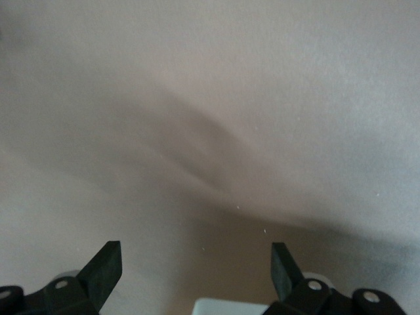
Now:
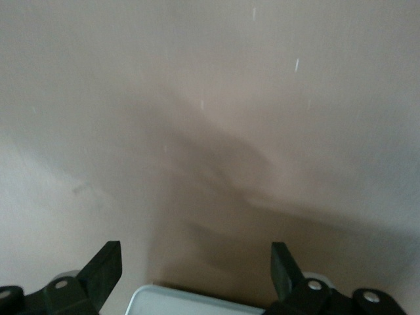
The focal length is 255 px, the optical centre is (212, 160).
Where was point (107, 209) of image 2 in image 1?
[129, 306]
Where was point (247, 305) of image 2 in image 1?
out of view
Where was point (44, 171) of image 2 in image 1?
hidden
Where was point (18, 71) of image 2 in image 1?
[71, 231]
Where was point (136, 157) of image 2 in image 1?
[155, 277]
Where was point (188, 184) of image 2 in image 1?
[191, 291]
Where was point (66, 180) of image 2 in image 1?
hidden
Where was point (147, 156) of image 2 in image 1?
[163, 277]
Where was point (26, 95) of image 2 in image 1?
[75, 243]
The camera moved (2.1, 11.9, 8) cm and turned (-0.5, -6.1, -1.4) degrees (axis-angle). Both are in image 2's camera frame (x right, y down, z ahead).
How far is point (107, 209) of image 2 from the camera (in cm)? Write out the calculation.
In image 1: (129, 306)
Lens distortion: small
Without the rotation = (129, 306) rotated by (0.5, 6.1, 1.4) degrees = (155, 297)
Disparity in y = 297 - 209 = 88 px
Pixels from centre = 297 - 160 = 137 px
Depth = (focal length * move down - pixels from centre * move ahead) / disparity = (255 * 11.9 - 137 * 8) / 88 = (3034.5 - 1096) / 88 = 1938.5 / 88 = 22.0 cm
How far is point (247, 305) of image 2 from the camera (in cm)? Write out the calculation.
In image 1: out of view, so can't triangulate
Estimated depth ~ 24.8 cm
